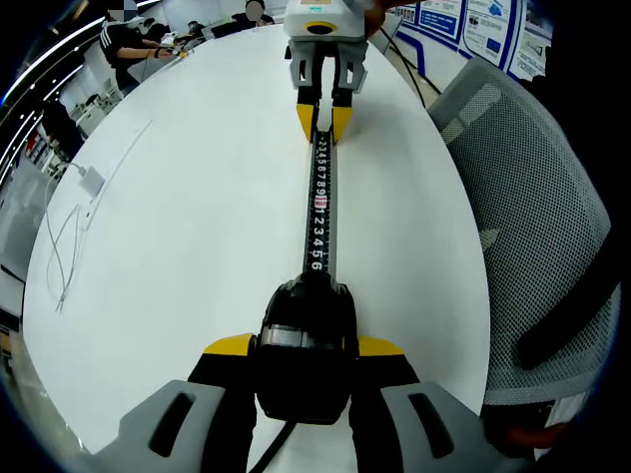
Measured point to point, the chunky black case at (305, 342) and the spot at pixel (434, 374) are 0.154 m apart.
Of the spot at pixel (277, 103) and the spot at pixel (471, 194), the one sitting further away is the spot at pixel (277, 103).
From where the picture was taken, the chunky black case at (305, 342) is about 0.072 m away.
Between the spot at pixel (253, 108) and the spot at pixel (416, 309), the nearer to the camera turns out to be the spot at pixel (416, 309).
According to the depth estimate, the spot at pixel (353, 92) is 0.195 m from the camera.
